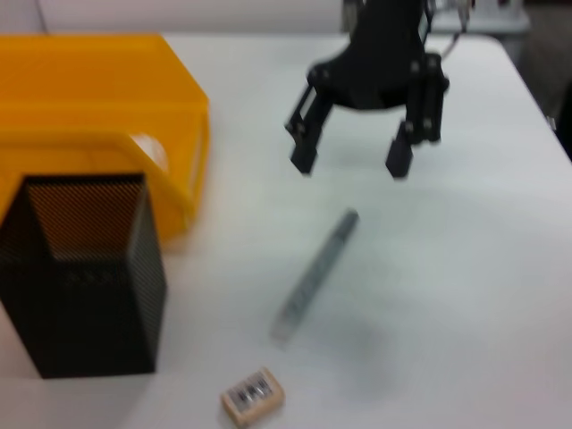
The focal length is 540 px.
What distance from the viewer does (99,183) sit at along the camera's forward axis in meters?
0.330

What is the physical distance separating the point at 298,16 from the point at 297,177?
1.131ft

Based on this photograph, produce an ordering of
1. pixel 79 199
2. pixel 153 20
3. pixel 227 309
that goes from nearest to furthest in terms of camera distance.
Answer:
pixel 79 199 < pixel 227 309 < pixel 153 20

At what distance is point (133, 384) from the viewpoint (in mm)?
343

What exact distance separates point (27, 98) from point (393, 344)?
1.178 ft

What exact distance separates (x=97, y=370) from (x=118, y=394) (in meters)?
0.020

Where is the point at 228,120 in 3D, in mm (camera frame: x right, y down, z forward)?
(-54, -101, 569)

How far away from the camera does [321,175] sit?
499 mm

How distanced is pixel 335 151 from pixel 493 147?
153 mm

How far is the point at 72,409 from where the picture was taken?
13.04 inches

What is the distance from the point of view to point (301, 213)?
18.14 inches

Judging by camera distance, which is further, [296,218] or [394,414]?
[296,218]

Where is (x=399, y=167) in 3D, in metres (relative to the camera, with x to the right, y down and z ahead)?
(0.068, -0.028, 0.310)

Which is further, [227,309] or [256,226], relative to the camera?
[256,226]

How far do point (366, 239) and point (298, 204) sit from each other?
2.73 inches

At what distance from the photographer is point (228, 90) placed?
2.017ft

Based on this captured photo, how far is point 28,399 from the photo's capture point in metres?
0.336

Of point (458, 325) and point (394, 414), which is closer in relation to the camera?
point (394, 414)

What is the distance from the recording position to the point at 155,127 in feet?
1.585

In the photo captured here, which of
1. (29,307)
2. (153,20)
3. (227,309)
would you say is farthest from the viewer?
(153,20)

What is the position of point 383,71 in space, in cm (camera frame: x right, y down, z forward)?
(6.0, -8.5, 32.0)

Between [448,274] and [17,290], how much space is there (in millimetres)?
289

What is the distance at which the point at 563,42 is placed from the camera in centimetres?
222.9
